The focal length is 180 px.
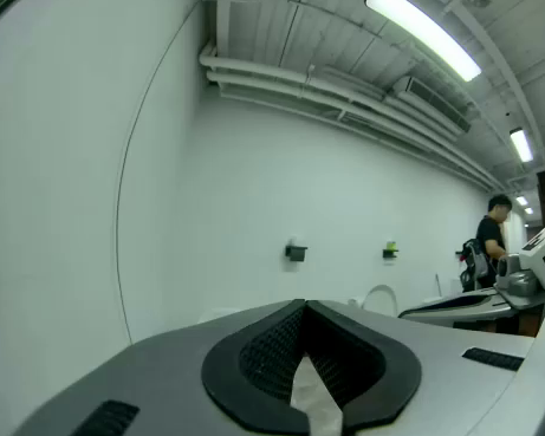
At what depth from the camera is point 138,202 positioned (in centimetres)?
93.3

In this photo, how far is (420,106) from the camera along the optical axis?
53.08 inches

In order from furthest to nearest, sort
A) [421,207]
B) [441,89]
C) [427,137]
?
[421,207]
[427,137]
[441,89]

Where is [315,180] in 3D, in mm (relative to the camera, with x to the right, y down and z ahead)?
(422, -382, 1729)

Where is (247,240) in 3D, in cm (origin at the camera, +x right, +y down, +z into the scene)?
(-21.6, 19.4, 155.1)

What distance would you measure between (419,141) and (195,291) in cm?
301.6

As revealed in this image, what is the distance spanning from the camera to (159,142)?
1035mm

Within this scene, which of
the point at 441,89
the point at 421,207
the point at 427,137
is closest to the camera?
the point at 441,89

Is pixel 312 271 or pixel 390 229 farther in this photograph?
pixel 390 229

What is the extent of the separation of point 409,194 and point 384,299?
1554mm

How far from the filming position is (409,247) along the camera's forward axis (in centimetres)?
186.3

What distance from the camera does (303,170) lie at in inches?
67.62

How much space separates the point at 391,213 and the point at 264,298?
1733 mm

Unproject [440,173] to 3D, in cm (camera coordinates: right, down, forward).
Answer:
(281.4, -76.4, 218.3)

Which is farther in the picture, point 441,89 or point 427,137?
point 427,137

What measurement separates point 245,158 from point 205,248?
0.88m

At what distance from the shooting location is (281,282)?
1554 millimetres

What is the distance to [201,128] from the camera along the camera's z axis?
158.9 cm

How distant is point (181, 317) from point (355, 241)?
1786 millimetres

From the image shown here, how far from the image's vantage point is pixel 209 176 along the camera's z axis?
1557 millimetres

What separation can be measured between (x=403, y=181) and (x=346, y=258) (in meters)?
1.37

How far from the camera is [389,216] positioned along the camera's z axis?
6.077ft
